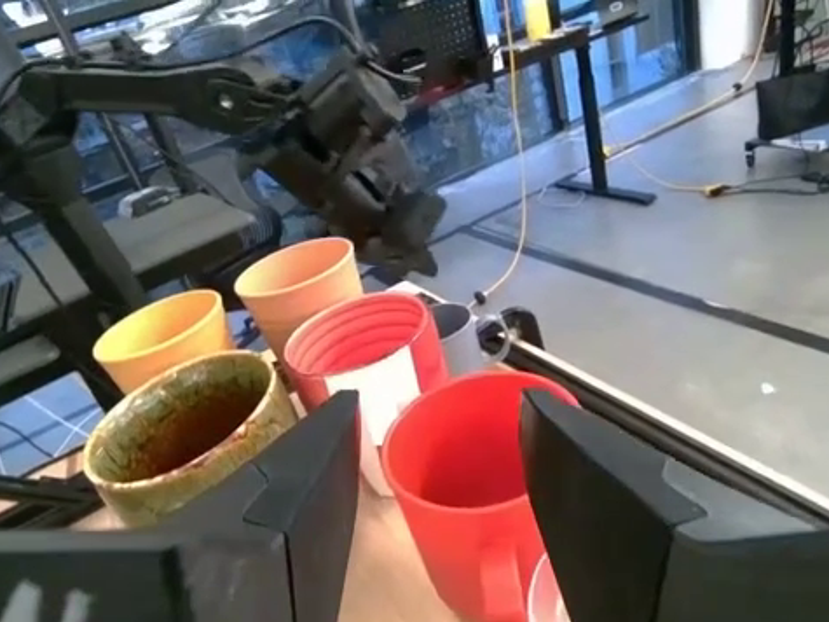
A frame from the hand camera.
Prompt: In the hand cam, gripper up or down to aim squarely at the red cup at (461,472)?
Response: Seen from the hand camera, aiming at the red cup at (461,472) calls for a shift down.

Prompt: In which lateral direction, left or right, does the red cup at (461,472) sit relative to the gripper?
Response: Relative to the gripper, the red cup at (461,472) is on the right.

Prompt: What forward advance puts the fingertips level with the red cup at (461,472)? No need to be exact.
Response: Moving straight along its axis, the tool tip reaches the level of the red cup at (461,472) after 139 mm.

